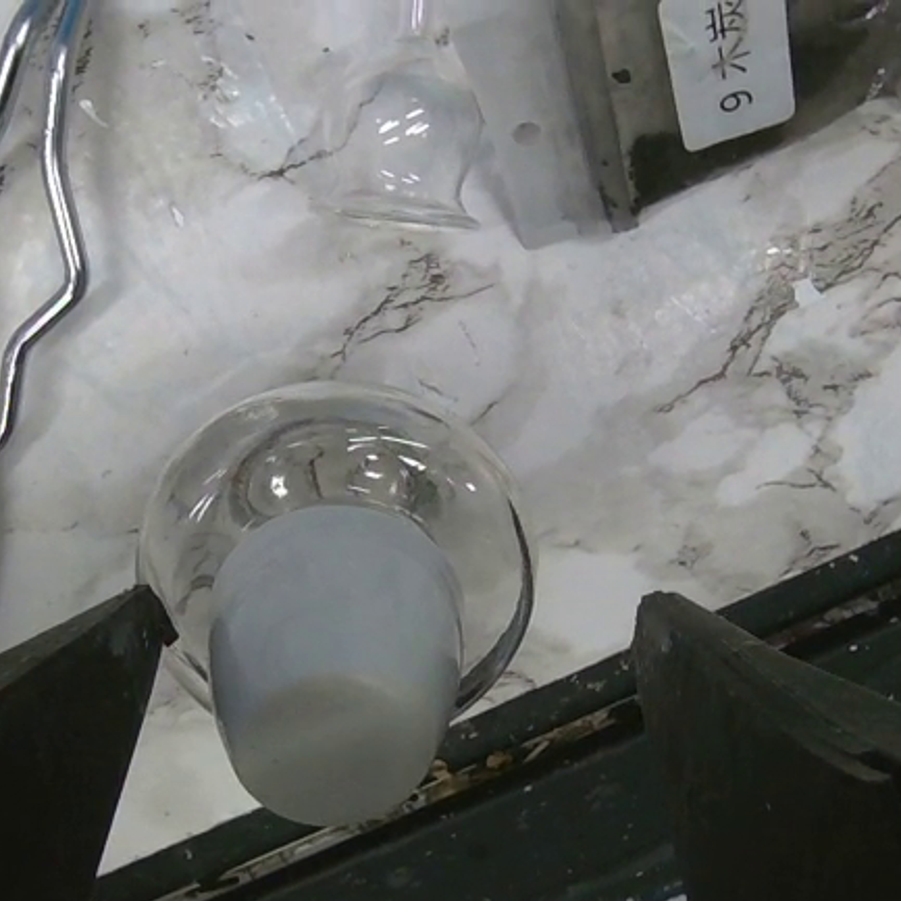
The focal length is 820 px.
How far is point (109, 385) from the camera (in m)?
0.187
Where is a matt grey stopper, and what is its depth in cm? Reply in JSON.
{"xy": [333, 666], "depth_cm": 11.1}
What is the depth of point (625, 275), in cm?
18.9
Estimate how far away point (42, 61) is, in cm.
16.3
